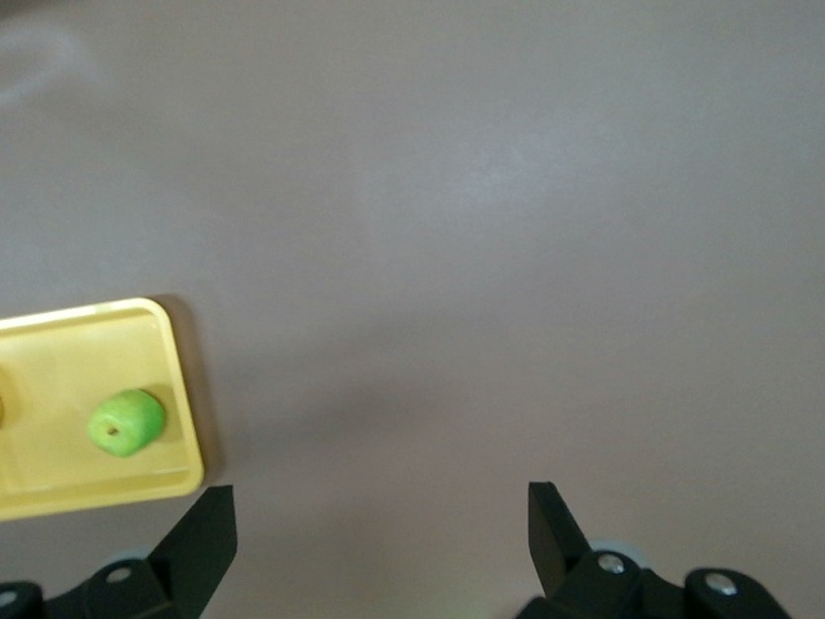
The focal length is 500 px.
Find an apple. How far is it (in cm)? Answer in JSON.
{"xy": [126, 422], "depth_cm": 59.2}
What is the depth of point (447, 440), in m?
0.66
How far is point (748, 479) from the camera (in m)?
0.65
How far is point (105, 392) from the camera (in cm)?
66.2
